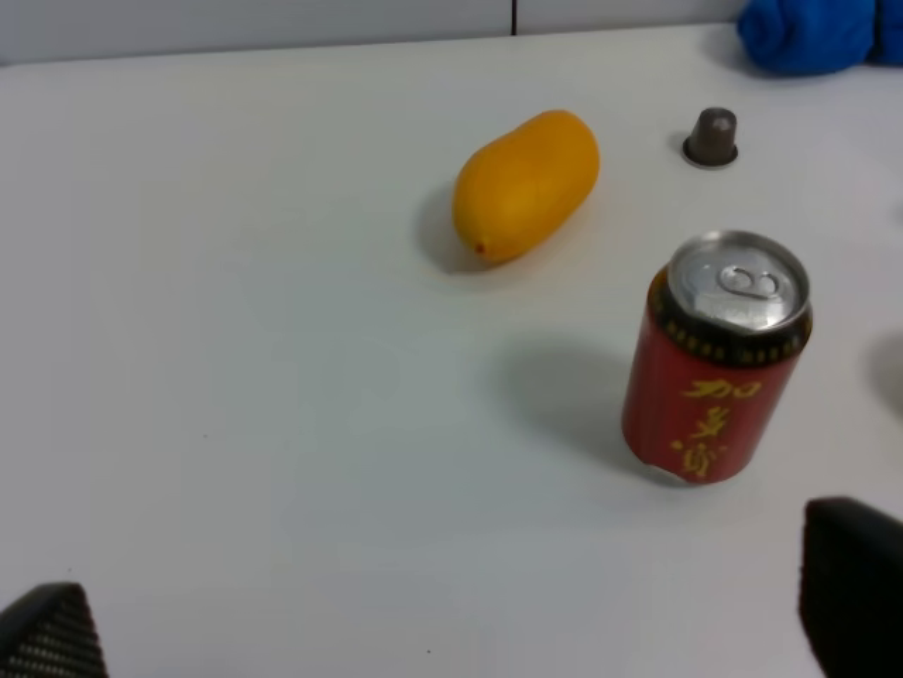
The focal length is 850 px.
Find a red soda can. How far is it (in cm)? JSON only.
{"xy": [718, 360], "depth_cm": 33.5}
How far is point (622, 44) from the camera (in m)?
0.65
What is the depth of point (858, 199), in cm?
53.8
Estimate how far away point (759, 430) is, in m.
0.38
